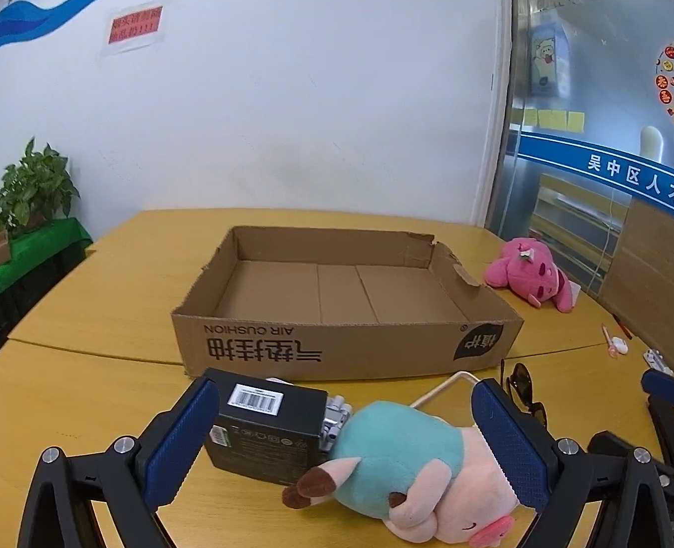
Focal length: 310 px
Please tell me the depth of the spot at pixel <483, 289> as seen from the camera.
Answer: about 46.4 cm
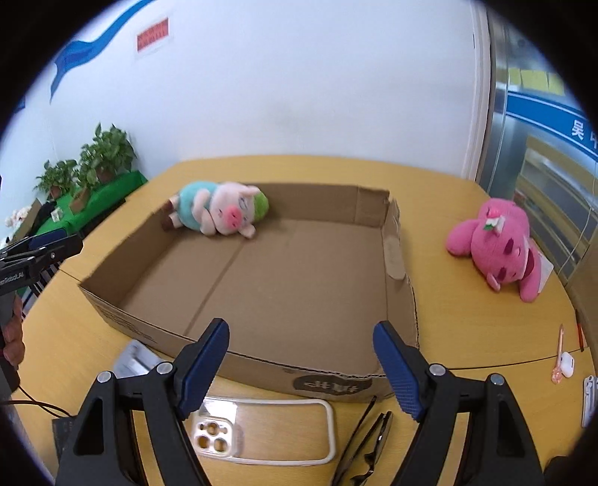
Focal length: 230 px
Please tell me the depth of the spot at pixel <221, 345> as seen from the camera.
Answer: about 10.2 cm
